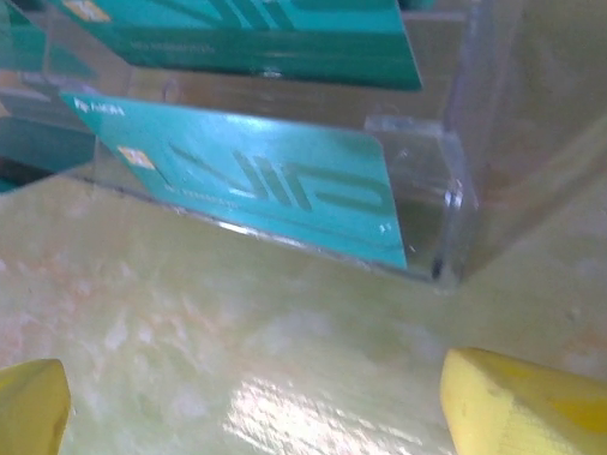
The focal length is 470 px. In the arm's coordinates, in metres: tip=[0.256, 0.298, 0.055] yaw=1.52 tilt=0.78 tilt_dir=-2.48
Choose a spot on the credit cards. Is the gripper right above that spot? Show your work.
Credit cards: at (241, 174)
Going straight down, the gripper lands at: (336, 340)
Offset right in the image ≈ -0.008 m
Offset up in the image ≈ 0.043 m
Image right, in the arm's axes = (cos(yaw), sin(yaw)) = (cos(1.52), sin(1.52)) = (0.051, 0.999)
Image up, in the arm's axes = (-sin(yaw), cos(yaw)) = (-0.999, 0.051)
Move = offset right × image right + offset up × image up = -0.008 × (0.051, 0.999) + 0.043 × (-0.999, 0.051) = (-0.043, -0.006) m
New position = tip + move = (0.256, 0.298) + (-0.043, -0.006) = (0.213, 0.292) m
Distance to move = √((-0.043)² + (-0.006)²) = 0.043 m
Lined up (within 0.02 m)? 0.043 ≥ 0.02, so no
